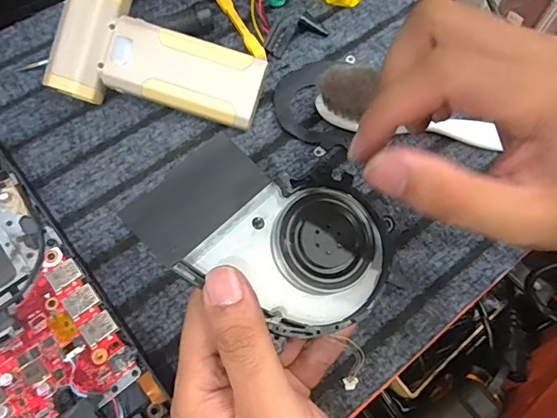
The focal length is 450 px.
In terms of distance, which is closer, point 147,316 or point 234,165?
point 234,165

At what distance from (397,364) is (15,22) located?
372 millimetres

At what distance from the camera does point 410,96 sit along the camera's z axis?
0.527ft

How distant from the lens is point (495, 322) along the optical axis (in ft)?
1.263

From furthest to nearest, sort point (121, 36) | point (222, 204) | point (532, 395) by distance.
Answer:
point (532, 395)
point (121, 36)
point (222, 204)

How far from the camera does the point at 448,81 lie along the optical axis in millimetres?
153

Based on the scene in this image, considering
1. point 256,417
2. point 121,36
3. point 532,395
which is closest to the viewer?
point 256,417

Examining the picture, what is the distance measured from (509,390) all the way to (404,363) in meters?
0.155

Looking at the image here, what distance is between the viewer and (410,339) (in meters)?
0.266

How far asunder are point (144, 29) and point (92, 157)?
9.3 centimetres

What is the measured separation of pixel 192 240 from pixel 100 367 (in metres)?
0.095

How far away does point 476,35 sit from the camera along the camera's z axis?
0.537 feet

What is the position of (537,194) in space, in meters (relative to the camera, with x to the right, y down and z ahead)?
(0.096, -0.005, 0.165)

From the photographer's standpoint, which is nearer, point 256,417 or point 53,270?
point 256,417

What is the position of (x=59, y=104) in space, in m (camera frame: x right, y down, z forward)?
(-0.158, -0.075, 0.321)

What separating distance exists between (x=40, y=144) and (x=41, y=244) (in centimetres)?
8.5

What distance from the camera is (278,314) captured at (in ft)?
0.662

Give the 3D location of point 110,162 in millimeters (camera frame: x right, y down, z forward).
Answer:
(-115, -32, 305)

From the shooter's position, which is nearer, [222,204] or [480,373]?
[222,204]

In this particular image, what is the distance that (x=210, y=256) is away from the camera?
201 millimetres

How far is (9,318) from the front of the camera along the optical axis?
242 mm

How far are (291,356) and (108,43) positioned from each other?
9.03 inches

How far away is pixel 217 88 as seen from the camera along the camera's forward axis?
0.967 feet
